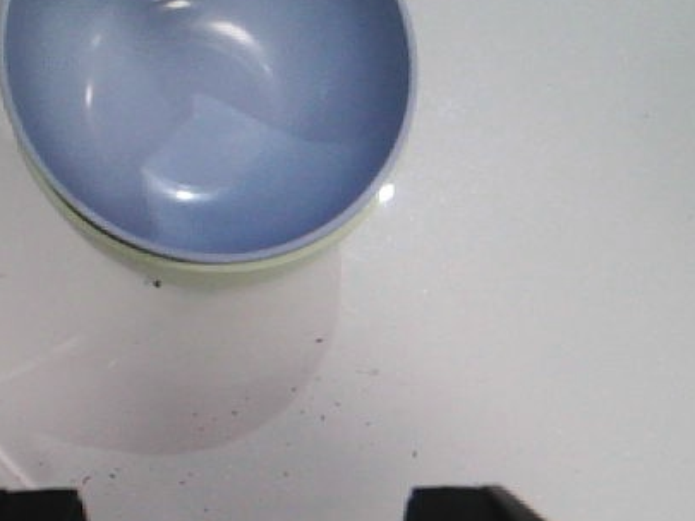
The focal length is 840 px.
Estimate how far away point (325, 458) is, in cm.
30.1
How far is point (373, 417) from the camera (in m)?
0.307
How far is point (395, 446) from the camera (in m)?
0.304
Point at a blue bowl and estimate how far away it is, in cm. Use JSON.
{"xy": [215, 105], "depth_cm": 32.7}
